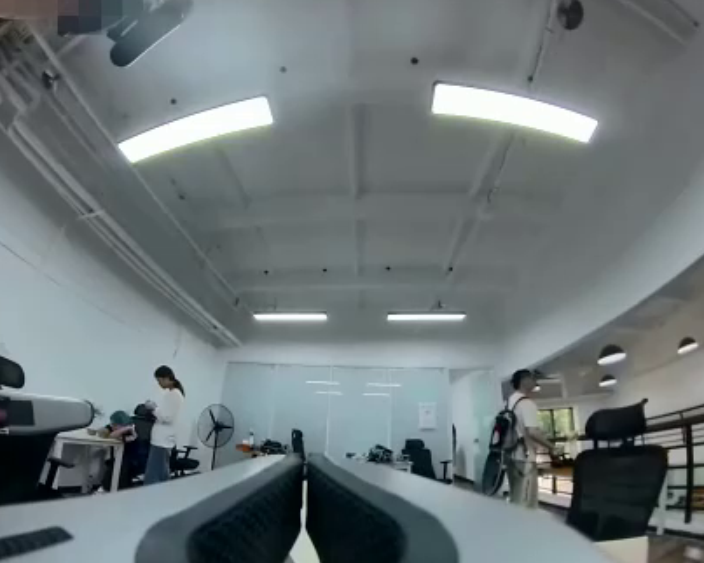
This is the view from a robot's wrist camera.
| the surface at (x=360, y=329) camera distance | 512 cm. |
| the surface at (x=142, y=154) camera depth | 152 cm. |
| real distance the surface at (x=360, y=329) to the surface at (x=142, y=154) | 441 cm. |
